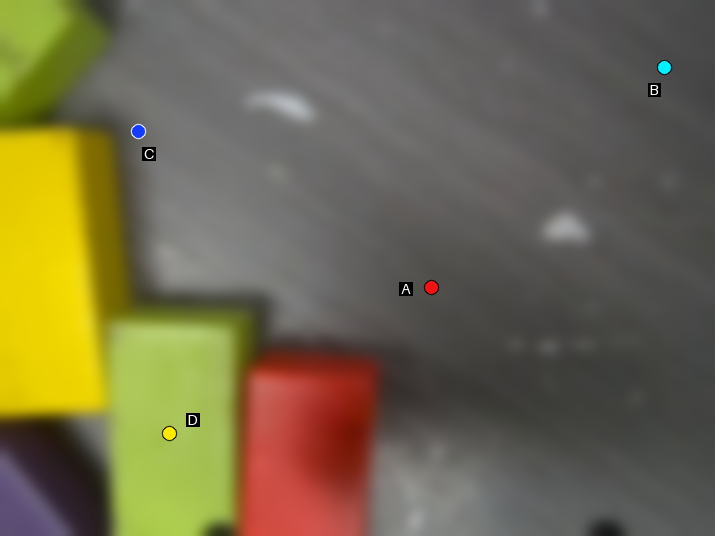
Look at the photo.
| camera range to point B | 4.4 in |
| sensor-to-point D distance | 5.0 in |
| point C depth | 5.2 in |
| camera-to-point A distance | 5.0 in |
